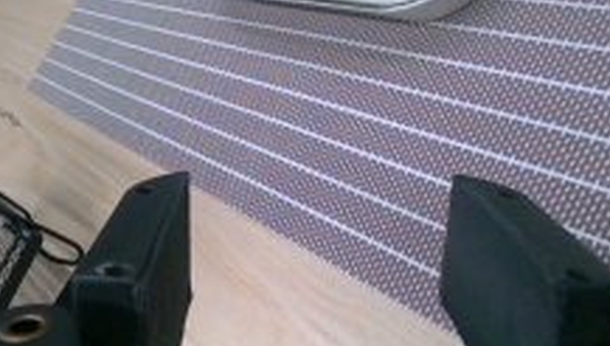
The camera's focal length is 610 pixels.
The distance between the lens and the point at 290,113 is 24 cm.
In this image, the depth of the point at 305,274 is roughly 20 cm.
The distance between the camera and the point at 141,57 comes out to 32 cm.
